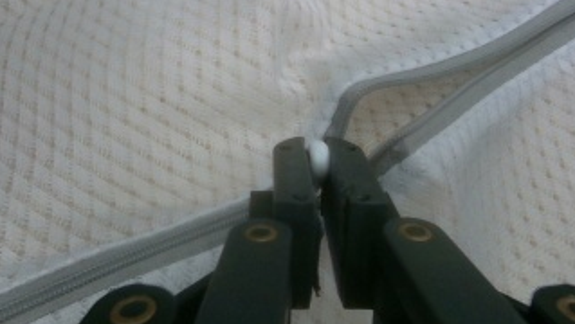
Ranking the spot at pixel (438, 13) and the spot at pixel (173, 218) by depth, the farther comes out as the spot at pixel (438, 13).
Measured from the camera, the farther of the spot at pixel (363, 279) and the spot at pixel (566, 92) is the spot at pixel (566, 92).
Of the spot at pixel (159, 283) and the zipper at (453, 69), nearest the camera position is the spot at pixel (159, 283).
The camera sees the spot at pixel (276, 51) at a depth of 15 cm.
